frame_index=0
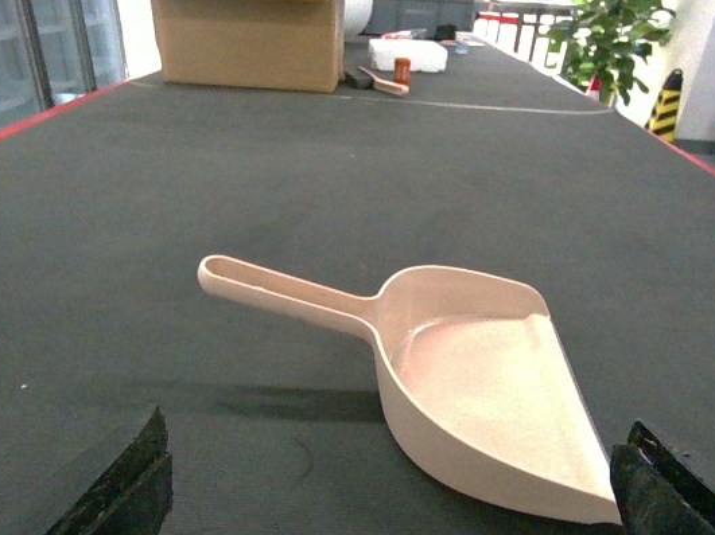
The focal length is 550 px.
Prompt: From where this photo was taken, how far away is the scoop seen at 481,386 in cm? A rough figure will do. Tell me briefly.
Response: That's 41 centimetres.

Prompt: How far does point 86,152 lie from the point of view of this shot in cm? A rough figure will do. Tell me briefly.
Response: About 90 centimetres.

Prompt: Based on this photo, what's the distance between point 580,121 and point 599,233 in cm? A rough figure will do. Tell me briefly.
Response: Straight line: 68 centimetres.

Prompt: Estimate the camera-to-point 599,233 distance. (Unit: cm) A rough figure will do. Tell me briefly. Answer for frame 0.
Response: Estimated at 71 centimetres.

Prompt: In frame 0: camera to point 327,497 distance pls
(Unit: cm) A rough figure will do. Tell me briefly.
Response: The depth is 32 centimetres.

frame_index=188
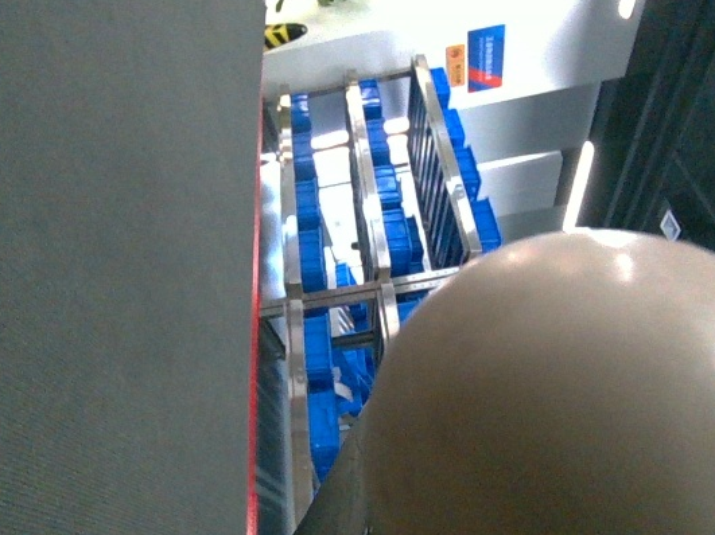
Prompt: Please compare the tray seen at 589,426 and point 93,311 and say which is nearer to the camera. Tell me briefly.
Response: That's the tray seen at 589,426.

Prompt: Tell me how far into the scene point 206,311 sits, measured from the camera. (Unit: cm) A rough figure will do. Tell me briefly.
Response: Somewhere near 52 centimetres.

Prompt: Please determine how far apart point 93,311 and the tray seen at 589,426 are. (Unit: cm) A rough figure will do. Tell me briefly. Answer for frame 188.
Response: They're about 33 centimetres apart.

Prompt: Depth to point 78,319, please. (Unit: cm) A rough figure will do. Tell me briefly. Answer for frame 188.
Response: Roughly 31 centimetres.

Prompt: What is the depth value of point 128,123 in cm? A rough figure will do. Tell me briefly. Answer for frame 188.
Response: I'd say 43 centimetres.

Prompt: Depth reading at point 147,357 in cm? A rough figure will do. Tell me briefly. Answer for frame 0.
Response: Around 43 centimetres.

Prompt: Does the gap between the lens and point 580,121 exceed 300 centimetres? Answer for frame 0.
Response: no

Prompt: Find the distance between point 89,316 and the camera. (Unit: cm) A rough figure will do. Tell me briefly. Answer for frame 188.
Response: Point 89,316 sits about 32 centimetres away.

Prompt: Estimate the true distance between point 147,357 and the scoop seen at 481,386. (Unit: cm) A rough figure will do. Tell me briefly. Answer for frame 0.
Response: The distance is about 26 centimetres.

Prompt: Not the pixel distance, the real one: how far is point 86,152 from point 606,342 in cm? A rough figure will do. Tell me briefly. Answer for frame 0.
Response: Approximately 83 centimetres.

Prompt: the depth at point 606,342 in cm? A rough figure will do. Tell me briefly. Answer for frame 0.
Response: Approximately 48 centimetres.

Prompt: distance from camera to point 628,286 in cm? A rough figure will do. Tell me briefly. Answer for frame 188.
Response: Close to 6 centimetres.

